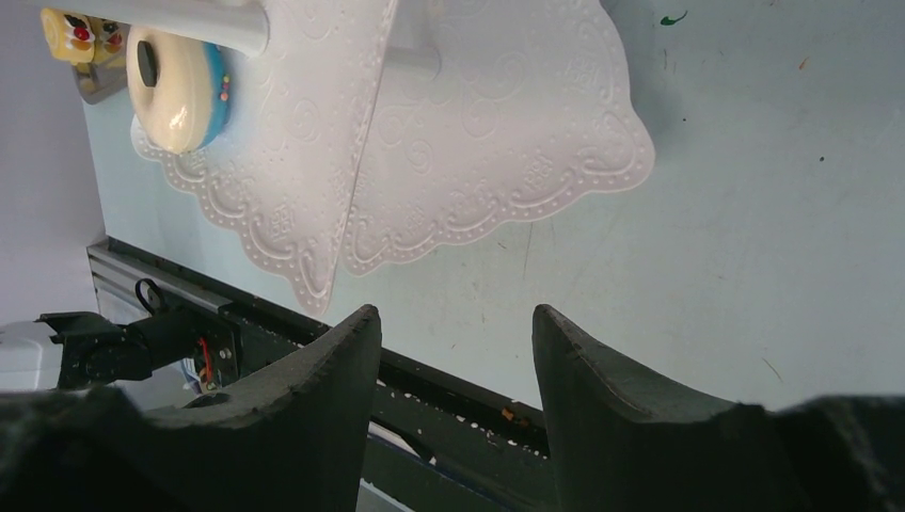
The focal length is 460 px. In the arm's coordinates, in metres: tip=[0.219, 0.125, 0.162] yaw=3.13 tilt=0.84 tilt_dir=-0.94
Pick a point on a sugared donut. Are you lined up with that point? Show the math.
Sugared donut: pixel (174, 64)
Spot straight below the gripper: (603, 232)
Error right in the image ≈ -0.148 m
Error up in the image ≈ 0.089 m
Image right, in the arm's axes = (cos(yaw), sin(yaw)) = (cos(3.13), sin(3.13)) = (-1.000, 0.012)
Image up, in the arm's axes = (-sin(yaw), cos(yaw)) = (-0.012, -1.000)
Move = error right × image right + error up × image up = -0.148 × (-1.000, 0.012) + 0.089 × (-0.012, -1.000) = (0.147, -0.091) m
Target = tip + move = (0.219, 0.125) + (0.147, -0.091) = (0.366, 0.034) m
Distance to move = √(0.147² + (-0.091)²) = 0.173 m
Lined up (within 0.02 m)? 0.173 ≥ 0.02, so no
